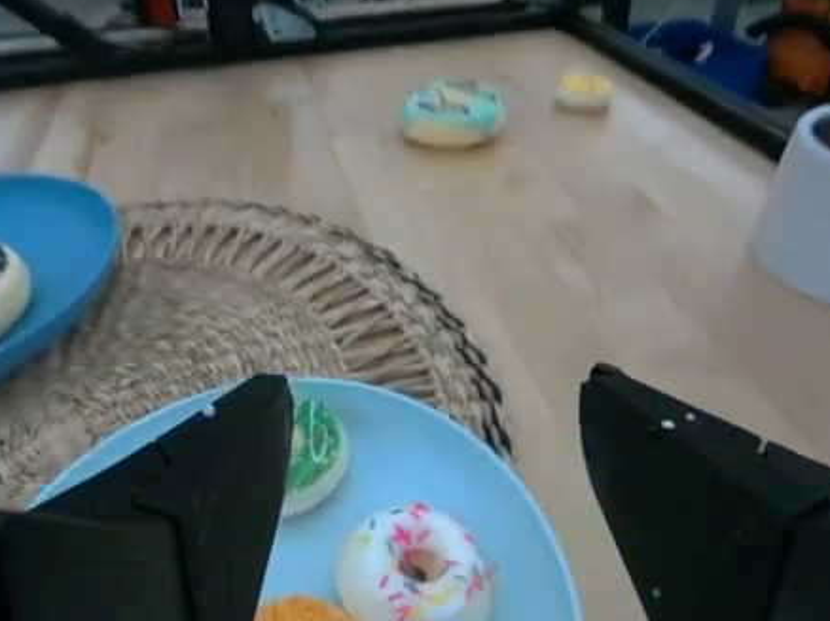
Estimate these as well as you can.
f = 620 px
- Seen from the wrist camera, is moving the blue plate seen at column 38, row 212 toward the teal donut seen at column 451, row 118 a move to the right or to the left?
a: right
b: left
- a
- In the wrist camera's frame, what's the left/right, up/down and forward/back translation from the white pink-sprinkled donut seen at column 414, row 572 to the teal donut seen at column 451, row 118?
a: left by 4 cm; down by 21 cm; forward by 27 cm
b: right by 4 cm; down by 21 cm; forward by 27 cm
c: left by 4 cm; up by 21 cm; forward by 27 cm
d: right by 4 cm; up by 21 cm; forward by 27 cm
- d
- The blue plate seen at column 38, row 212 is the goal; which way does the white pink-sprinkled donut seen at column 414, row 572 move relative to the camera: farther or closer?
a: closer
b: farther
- b
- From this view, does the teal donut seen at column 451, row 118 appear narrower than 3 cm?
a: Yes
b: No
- b
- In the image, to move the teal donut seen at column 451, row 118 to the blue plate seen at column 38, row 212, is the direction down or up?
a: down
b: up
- a
